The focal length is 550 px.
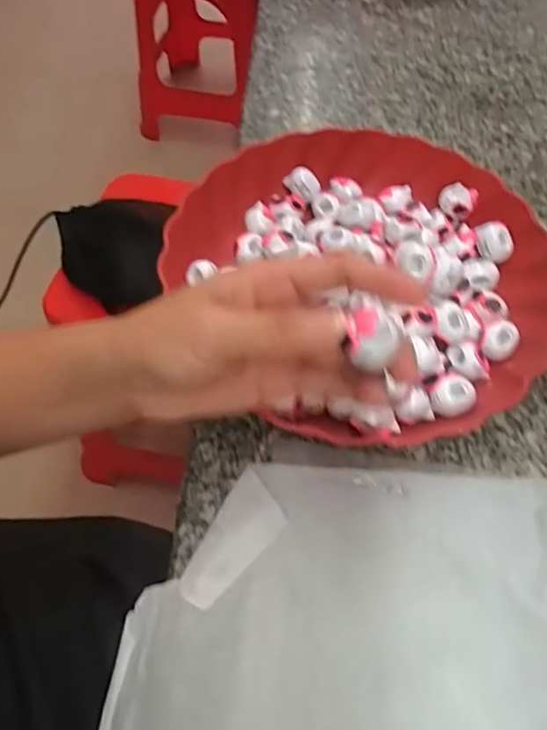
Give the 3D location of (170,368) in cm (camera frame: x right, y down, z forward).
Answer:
(-4.0, 0.1, 21.6)

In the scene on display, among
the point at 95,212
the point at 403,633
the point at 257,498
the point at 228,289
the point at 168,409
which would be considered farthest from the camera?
the point at 95,212

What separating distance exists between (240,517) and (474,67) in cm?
50.0

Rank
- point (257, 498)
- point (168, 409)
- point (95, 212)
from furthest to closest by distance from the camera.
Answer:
point (95, 212) → point (257, 498) → point (168, 409)

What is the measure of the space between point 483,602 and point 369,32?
558 mm

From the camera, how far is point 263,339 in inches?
8.28

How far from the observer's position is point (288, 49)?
0.555m

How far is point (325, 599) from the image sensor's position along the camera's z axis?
0.278 m

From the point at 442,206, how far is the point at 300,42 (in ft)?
1.013

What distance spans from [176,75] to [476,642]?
215.5 cm

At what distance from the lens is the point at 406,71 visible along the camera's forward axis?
524mm

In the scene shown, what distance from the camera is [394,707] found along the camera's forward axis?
0.259 m

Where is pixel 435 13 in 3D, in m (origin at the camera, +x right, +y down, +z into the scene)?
(0.183, -0.398, 0.583)

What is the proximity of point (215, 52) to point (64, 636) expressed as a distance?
1.993 m

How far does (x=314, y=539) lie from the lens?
290 mm

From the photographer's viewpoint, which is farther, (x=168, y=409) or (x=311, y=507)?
(x=311, y=507)

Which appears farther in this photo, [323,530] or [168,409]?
[323,530]

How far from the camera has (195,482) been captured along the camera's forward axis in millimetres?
315

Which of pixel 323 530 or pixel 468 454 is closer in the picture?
pixel 323 530

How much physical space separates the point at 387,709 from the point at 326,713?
27 millimetres

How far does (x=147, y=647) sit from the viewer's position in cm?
27.6

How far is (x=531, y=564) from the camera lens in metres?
0.286

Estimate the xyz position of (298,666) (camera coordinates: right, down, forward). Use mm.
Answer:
(12, 137, 265)
